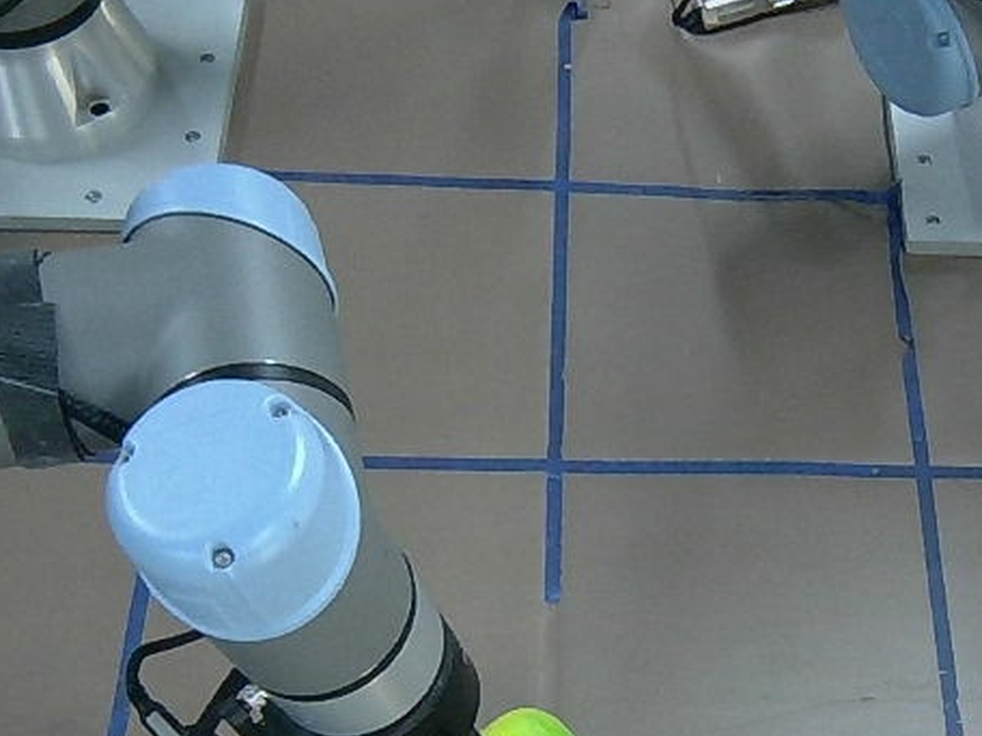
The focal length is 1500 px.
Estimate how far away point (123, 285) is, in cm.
54.2
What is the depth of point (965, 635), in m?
0.93
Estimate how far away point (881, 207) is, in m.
1.09
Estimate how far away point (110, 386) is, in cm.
54.2
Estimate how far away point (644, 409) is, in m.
0.99
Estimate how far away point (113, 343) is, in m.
0.54
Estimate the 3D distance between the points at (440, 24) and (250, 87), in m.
0.15
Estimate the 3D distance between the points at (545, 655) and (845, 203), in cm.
42.5
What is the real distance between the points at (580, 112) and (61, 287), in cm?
66.0
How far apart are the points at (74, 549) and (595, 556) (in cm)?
32.1
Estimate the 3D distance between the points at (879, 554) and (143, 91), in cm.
62.8
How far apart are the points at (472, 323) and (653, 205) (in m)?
0.17
